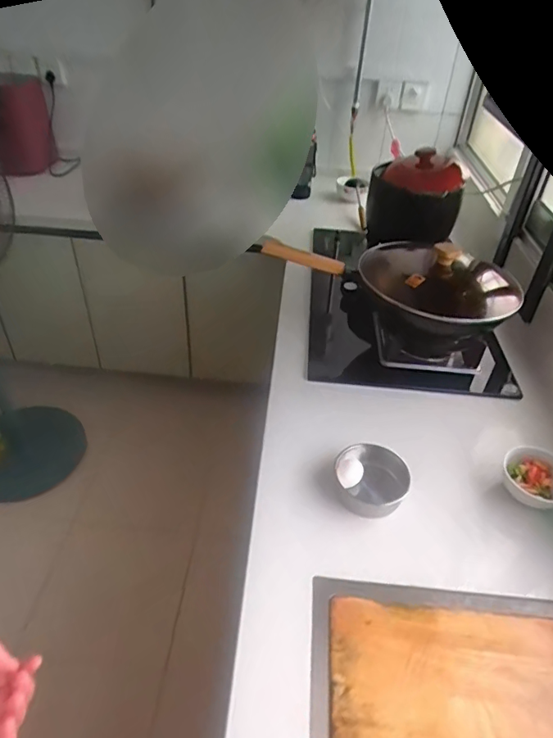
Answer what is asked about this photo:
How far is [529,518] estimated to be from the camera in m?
0.788

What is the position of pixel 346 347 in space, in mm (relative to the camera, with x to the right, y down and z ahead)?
(287, -87, 2035)

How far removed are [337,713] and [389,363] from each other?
655 millimetres

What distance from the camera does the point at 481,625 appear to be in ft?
2.102

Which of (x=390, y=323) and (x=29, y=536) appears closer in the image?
(x=390, y=323)

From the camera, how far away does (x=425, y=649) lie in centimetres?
61.5

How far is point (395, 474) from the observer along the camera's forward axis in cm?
79.0

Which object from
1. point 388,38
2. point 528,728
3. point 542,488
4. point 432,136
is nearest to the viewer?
point 528,728

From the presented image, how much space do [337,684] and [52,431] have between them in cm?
152.4

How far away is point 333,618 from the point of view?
2.116 feet

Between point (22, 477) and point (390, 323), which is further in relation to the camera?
point (22, 477)

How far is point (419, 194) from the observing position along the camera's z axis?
4.068ft

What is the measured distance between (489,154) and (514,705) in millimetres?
1660

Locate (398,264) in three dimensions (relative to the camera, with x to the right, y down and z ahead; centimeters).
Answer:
(28.4, -24.1, 115.0)

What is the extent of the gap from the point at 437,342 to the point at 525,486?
0.357 meters

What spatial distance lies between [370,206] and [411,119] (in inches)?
27.63

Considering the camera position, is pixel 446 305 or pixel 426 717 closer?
pixel 426 717

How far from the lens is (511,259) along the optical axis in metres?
1.307

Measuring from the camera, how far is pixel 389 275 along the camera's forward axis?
1.106 m

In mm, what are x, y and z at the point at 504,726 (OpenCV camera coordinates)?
(258, 406, 558)

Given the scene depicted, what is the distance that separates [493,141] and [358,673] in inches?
68.90

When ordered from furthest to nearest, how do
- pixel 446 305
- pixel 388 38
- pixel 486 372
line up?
1. pixel 388 38
2. pixel 486 372
3. pixel 446 305

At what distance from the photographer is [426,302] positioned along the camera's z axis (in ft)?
3.437
